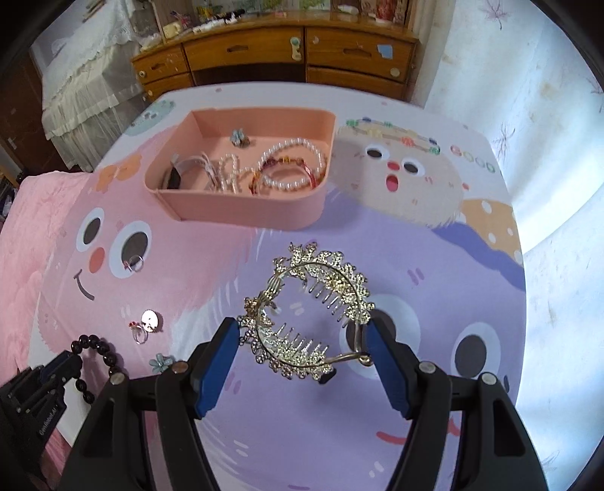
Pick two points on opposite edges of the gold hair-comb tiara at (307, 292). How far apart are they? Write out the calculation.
Physical size: about 7.5 cm
Opposite edges: (302, 378), (310, 242)
Apparent size = sqrt((310 - 302)^2 + (378 - 242)^2) = 136 px
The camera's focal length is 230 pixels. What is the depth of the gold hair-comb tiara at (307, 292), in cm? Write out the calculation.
Depth = focal length * physical size / apparent size = 230 * 7.5 / 136 = 12.7 cm
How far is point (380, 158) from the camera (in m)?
0.237
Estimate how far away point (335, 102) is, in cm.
28.7
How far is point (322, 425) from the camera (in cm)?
14.2
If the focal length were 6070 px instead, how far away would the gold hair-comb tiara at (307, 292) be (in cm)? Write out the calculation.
Depth = focal length * physical size / apparent size = 6070 * 7.5 / 136 = 334.7 cm
